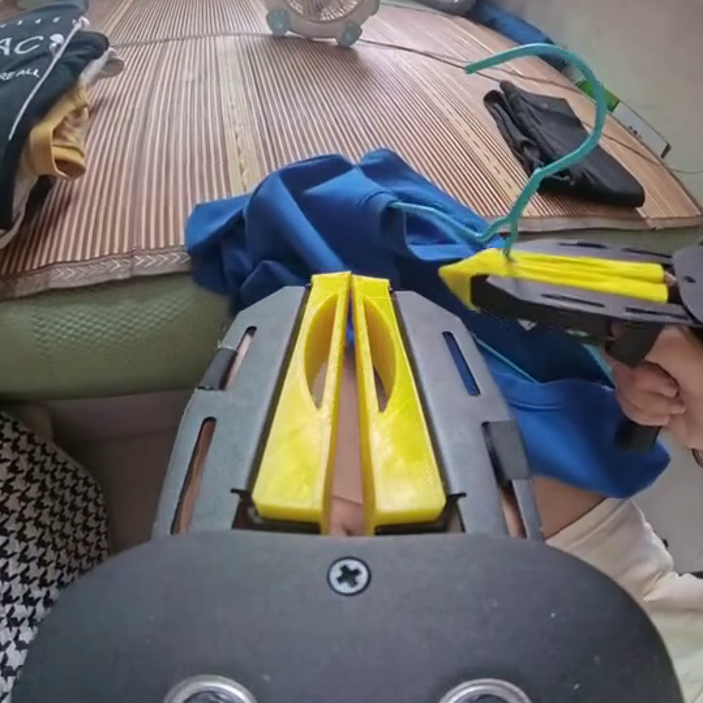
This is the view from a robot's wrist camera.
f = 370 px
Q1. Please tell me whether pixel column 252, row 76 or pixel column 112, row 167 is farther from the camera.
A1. Pixel column 252, row 76.

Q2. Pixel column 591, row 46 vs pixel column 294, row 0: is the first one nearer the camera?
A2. No.

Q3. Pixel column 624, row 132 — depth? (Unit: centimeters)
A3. About 97.6 cm.

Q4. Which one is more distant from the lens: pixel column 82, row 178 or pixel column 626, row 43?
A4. Pixel column 626, row 43.

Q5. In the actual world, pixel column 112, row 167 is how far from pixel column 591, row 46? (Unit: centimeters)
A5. About 202.3 cm.

